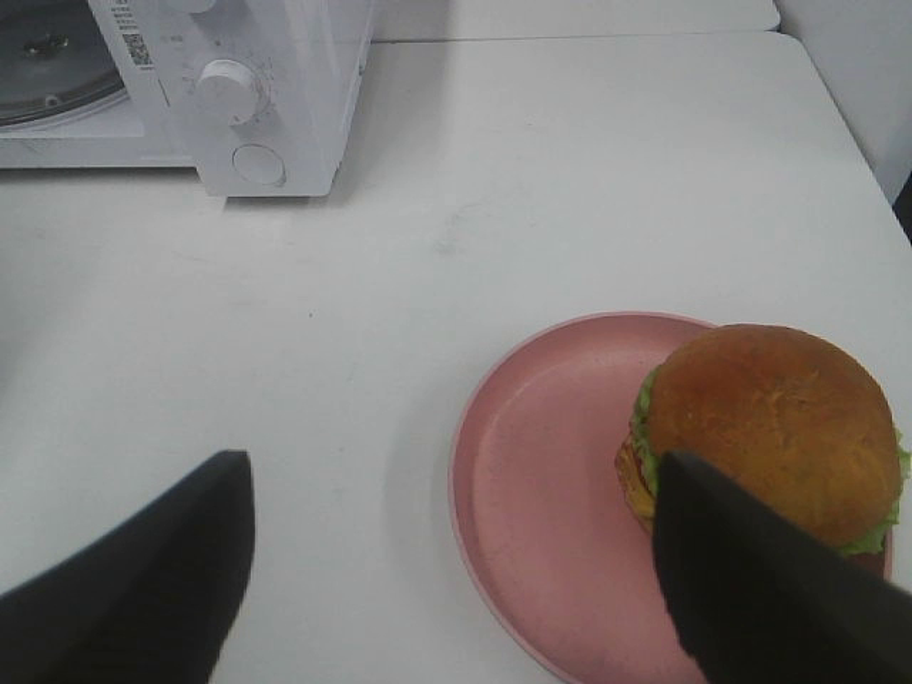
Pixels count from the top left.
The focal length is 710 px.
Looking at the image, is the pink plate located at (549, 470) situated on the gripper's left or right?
right

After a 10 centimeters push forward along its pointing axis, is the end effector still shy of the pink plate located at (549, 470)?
yes

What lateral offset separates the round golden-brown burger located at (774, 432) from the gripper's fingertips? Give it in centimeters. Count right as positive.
+12.6

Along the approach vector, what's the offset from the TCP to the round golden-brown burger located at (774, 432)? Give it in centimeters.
13.9

